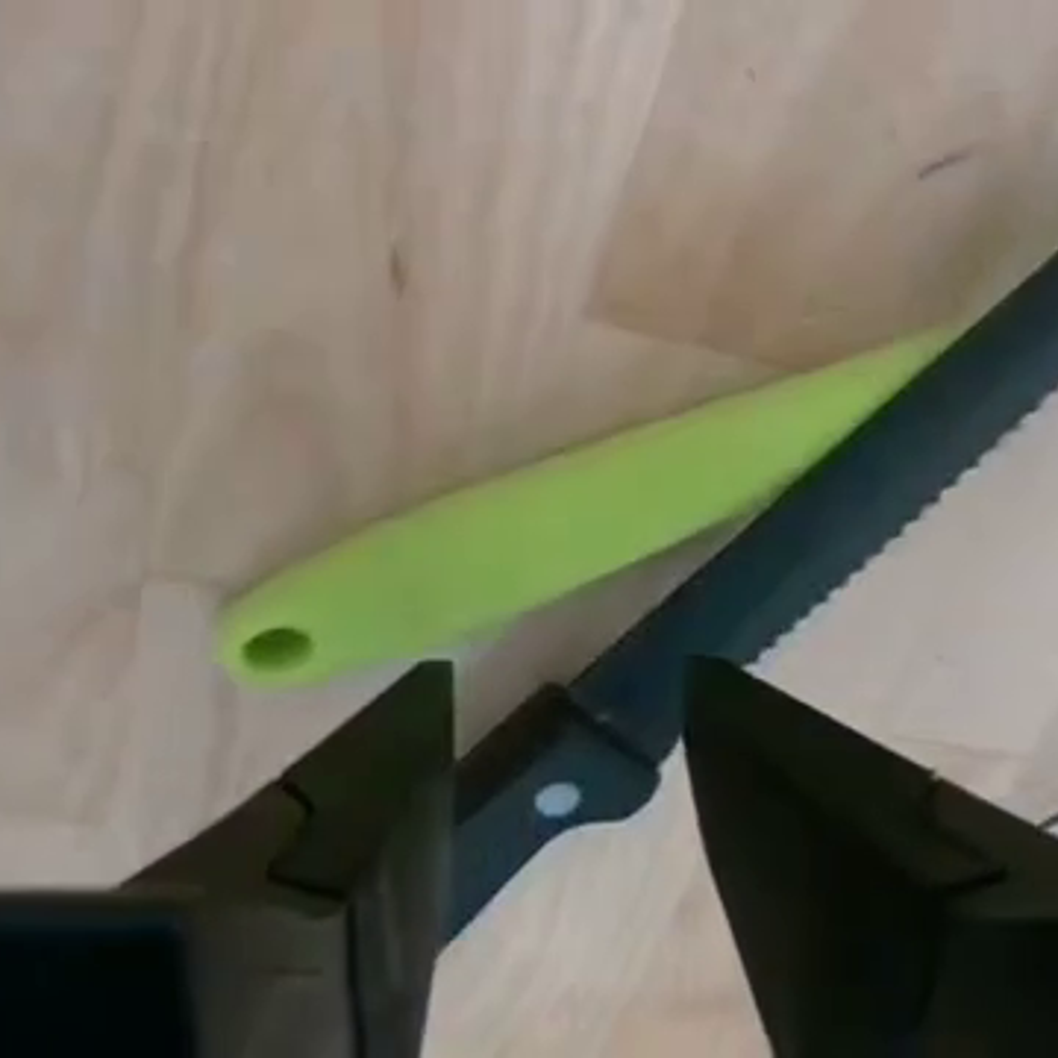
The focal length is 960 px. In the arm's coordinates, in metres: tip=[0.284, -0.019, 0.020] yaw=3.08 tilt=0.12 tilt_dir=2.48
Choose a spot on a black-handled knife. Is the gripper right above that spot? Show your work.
Black-handled knife: pixel (941, 412)
Spot straight below the gripper: (538, 614)
Offset right in the picture ≈ 0.043 m
Offset up in the picture ≈ 0.031 m
Picture right, in the arm's axes = (cos(yaw), sin(yaw)) = (cos(3.08), sin(3.08)) = (-0.998, 0.062)
Picture up, in the arm's axes = (-sin(yaw), cos(yaw)) = (-0.062, -0.998)
Move = offset right × picture right + offset up × picture up = 0.043 × (-0.998, 0.062) + 0.031 × (-0.062, -0.998) = (-0.045, -0.028) m
Goal = tip + move = (0.284, -0.019) + (-0.045, -0.028) = (0.239, -0.047) m
Length of the move = √((-0.045)² + (-0.028)²) = 0.053 m
Lined up (within 0.02 m)? 0.053 ≥ 0.02, so no
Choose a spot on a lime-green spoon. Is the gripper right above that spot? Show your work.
Lime-green spoon: pixel (556, 530)
Spot straight below the gripper: (538, 614)
Offset right in the picture ≈ 0.001 m
Offset up in the picture ≈ 0.017 m
Picture right, in the arm's axes = (cos(yaw), sin(yaw)) = (cos(3.08), sin(3.08)) = (-0.998, 0.062)
Picture up, in the arm's axes = (-sin(yaw), cos(yaw)) = (-0.062, -0.998)
Move = offset right × picture right + offset up × picture up = 0.001 × (-0.998, 0.062) + 0.017 × (-0.062, -0.998) = (-0.002, -0.017) m
Goal = tip + move = (0.284, -0.019) + (-0.002, -0.017) = (0.282, -0.036) m
Length of the move = √((-0.002)² + (-0.017)²) = 0.017 m
Lined up (within 0.02 m)? 0.017 < 0.02, so yes
